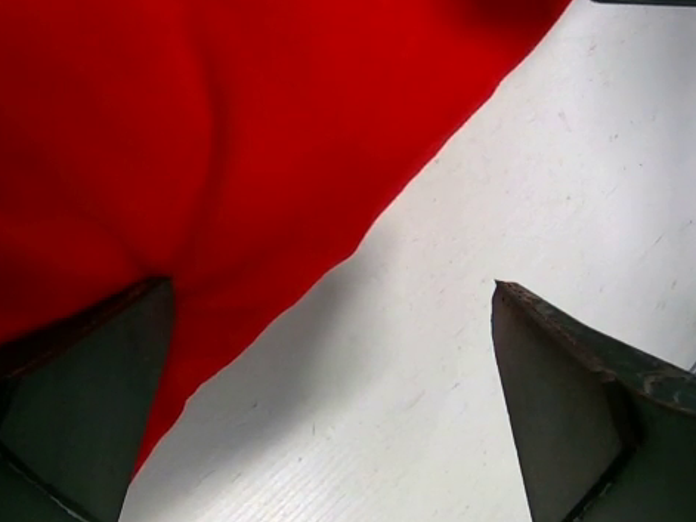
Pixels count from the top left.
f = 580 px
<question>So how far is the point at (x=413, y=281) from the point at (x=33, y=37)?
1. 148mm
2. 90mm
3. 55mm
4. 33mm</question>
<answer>1.</answer>
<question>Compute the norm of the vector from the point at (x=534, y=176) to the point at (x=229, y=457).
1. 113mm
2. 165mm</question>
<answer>2.</answer>
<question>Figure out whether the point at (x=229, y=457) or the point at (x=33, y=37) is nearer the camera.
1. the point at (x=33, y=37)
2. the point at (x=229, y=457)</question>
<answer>1.</answer>
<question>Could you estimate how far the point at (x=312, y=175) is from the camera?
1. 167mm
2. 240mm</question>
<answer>1.</answer>
